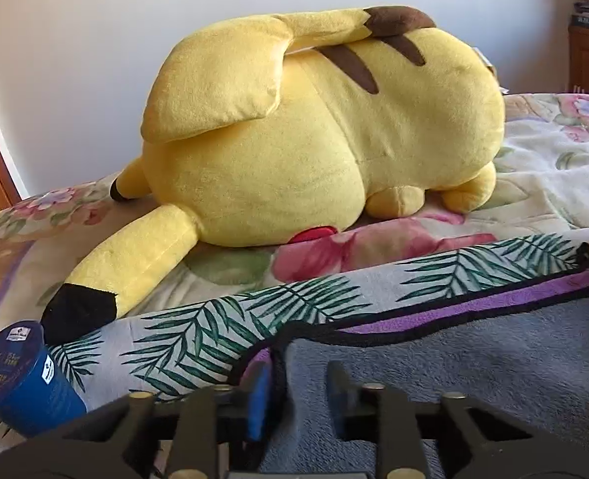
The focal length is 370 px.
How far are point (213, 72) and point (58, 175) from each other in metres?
1.403

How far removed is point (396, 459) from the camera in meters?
0.061

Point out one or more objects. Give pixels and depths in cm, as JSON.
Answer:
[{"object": "palm-leaf cloth", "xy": [222, 328], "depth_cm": 24.2}, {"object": "blue cup", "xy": [18, 383], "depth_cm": 14.2}, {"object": "big yellow plush toy", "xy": [321, 139], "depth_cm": 31.1}, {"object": "grey towel", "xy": [495, 363], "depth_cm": 16.9}]

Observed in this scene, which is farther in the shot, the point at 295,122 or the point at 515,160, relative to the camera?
the point at 515,160

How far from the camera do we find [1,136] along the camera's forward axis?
1.148m

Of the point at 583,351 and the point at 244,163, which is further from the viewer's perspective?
the point at 244,163

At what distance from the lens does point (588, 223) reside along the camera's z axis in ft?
1.014

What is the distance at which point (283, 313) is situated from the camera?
0.803 feet

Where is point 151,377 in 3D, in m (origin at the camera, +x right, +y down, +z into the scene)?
(-0.091, 0.085, 0.209)

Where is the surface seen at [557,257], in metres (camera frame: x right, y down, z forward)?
(0.211, 0.008, 0.243)

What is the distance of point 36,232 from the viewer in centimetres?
45.2

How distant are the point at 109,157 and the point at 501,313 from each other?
4.770 feet

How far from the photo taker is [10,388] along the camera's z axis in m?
0.139

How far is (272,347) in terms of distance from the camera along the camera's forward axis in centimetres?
20.9

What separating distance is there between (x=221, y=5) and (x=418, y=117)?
1.078 meters

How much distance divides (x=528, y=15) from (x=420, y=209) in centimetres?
141.2

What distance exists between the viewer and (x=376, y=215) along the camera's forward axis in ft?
1.185

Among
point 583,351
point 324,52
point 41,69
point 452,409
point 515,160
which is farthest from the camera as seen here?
point 41,69
